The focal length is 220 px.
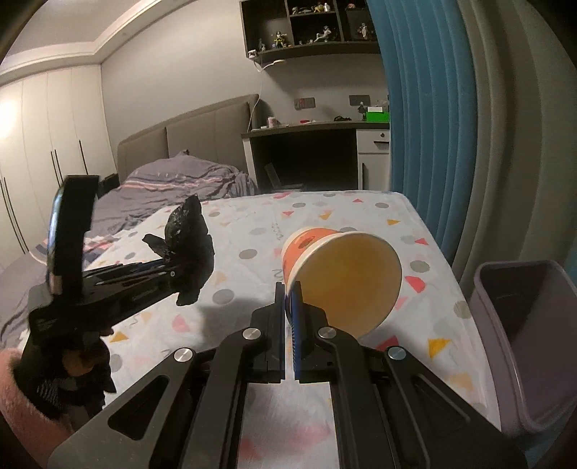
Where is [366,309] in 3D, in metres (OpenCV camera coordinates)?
(0.053, 0.048, 0.136)

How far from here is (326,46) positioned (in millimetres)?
1176

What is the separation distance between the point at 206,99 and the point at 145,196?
1077 mm

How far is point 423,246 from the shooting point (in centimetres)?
33.2

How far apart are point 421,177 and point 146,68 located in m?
2.806

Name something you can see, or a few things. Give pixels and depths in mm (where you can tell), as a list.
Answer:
- bed [173, 187]: 1441 mm
- grey trash bin [522, 343]
- bag [187, 249]: 222 mm
- desk [314, 154]: 1526 mm
- pink fuzzy sleeve [12, 400]
- table cover [324, 217]: 473 mm

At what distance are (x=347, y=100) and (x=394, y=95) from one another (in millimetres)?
778

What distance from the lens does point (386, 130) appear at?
1119mm

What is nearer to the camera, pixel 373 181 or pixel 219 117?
pixel 373 181

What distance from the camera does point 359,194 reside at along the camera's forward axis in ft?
1.834

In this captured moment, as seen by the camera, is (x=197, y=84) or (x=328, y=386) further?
(x=197, y=84)

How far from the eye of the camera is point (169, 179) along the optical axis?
1.532m

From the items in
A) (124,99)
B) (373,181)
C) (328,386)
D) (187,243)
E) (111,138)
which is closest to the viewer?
(328,386)

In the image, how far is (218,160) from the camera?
1.667m

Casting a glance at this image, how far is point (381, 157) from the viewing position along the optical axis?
3.954ft

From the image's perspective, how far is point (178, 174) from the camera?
5.091ft

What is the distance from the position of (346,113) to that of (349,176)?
0.631 metres

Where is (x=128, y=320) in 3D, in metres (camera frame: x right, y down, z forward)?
(-0.239, 0.128, 0.259)
